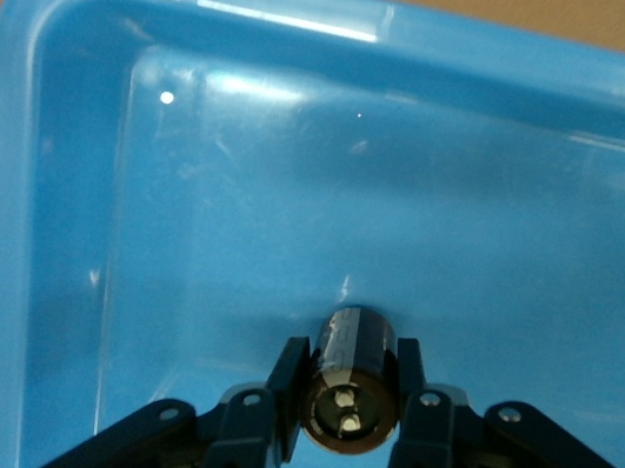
the on-screen vertical direction for getting the capacitor seen at (348, 407) to the blue tray seen at (244, 154) is up
Horizontal move in the image needed to bring the blue tray seen at (244, 154) to the capacitor seen at (348, 407): right.
